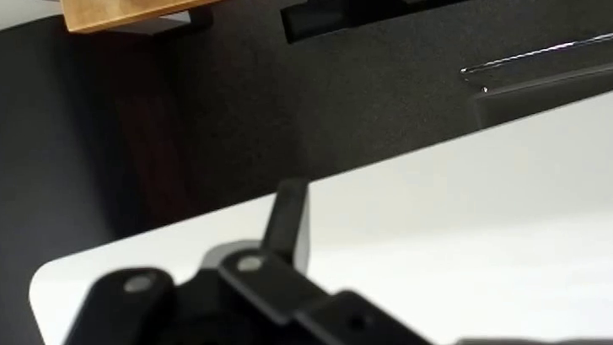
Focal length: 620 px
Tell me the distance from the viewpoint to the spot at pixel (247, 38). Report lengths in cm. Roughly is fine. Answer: 138 cm
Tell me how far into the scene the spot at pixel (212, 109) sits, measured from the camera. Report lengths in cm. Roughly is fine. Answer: 143 cm
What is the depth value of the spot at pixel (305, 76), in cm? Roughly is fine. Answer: 136 cm
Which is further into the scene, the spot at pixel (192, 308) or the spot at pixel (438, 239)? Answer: The spot at pixel (438, 239)
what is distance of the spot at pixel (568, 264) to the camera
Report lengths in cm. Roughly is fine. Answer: 56 cm
